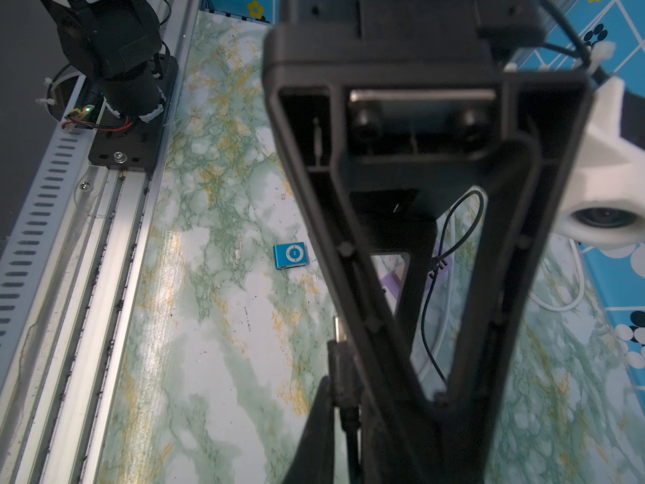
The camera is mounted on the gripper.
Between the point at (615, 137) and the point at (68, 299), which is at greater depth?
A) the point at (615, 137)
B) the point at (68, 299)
B) the point at (68, 299)
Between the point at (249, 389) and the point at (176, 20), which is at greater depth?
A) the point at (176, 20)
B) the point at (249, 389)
A) the point at (176, 20)
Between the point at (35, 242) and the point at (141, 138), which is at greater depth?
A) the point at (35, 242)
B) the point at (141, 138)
B) the point at (141, 138)
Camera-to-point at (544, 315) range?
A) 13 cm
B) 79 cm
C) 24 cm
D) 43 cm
D) 43 cm
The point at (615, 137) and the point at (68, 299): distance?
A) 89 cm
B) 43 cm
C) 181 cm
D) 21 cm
B) 43 cm
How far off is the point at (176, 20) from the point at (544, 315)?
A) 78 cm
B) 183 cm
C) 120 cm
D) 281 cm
A) 78 cm
